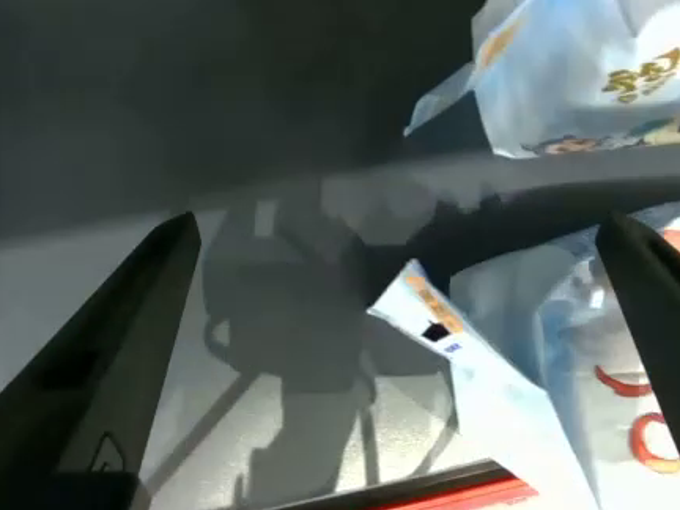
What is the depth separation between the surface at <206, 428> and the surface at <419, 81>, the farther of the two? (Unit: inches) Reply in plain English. About 1.3 inches further away.
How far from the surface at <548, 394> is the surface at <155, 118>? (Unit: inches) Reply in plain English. approx 7.9 inches
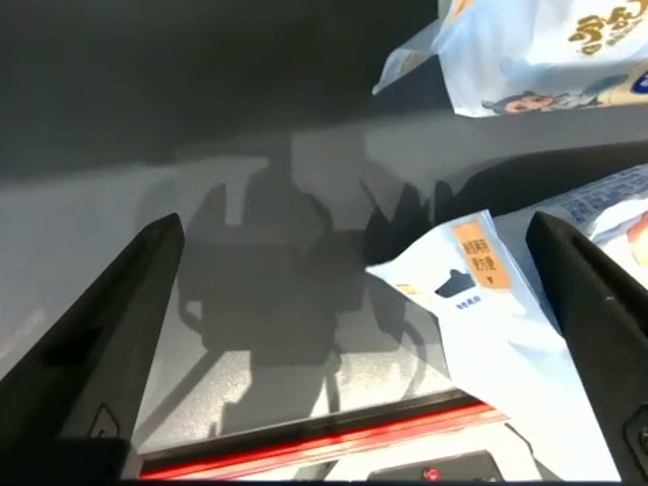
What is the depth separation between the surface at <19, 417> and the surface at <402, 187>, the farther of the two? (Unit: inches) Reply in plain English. About 5.9 inches further away.
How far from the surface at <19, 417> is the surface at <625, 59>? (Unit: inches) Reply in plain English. approx 8.1 inches
